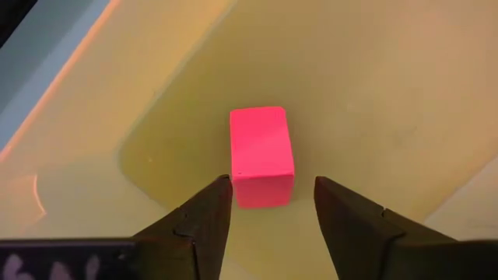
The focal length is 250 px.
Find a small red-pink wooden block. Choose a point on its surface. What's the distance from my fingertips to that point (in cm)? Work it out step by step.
Where the fingertips would meet: at (274, 186), depth ≈ 11.0 cm
Small red-pink wooden block: at (261, 155), depth ≈ 11.6 cm
Ahead = object depth − fingertip depth = 11.6 − 11.0 = 0.6 cm
Right of the fingertips ≈ -0.5 cm
Down from the fingertips ≈ -1.3 cm
Straight-line distance = √(ahead² + right² + down²) = √(0.6² + (-0.5)² + (-1.3)²) = 1.5 cm
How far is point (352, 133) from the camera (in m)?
0.140
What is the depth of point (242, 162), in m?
0.115
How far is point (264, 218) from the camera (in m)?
0.151
